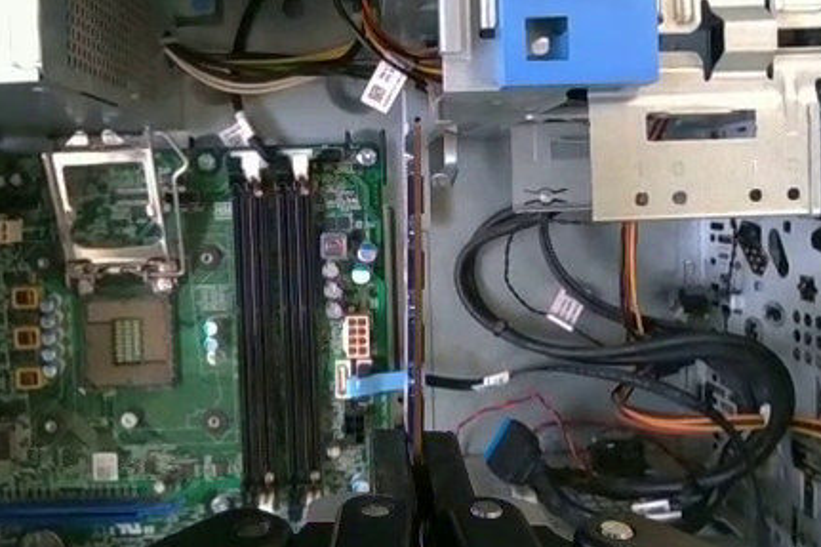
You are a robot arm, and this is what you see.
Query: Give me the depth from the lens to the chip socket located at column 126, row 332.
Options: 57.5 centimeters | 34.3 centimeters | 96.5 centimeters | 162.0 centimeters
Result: 34.3 centimeters
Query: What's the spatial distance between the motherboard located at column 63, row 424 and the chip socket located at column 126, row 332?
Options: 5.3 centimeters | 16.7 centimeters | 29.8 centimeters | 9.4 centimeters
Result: 5.3 centimeters
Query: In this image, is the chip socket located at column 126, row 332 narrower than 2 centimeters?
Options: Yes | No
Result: No
